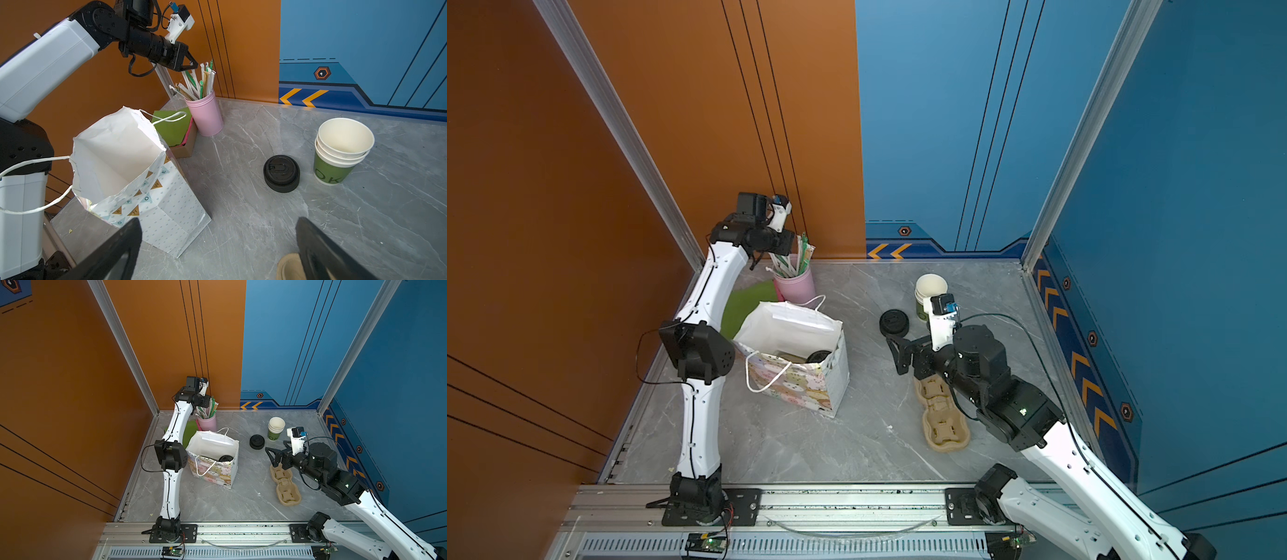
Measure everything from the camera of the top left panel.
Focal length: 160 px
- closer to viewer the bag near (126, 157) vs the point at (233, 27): bag near (126, 157)
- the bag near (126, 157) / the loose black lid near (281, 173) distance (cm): 40
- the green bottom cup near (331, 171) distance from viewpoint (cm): 34
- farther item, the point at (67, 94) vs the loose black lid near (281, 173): point at (67, 94)
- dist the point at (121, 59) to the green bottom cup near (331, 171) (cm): 86
